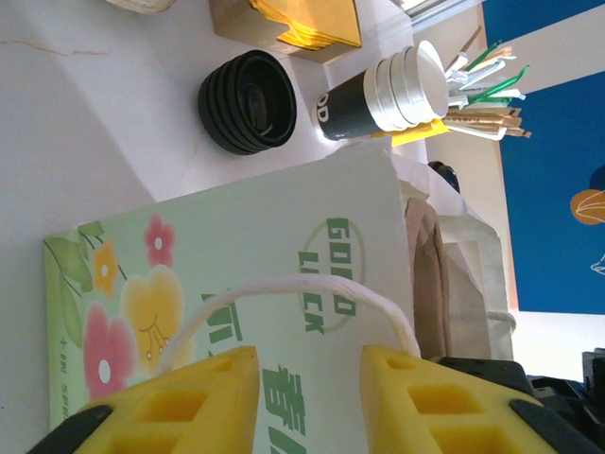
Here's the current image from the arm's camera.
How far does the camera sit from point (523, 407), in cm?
6.1 cm

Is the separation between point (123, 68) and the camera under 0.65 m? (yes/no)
Yes

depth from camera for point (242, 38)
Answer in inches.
16.2 in

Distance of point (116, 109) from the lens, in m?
0.309 m

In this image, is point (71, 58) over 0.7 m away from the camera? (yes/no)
No

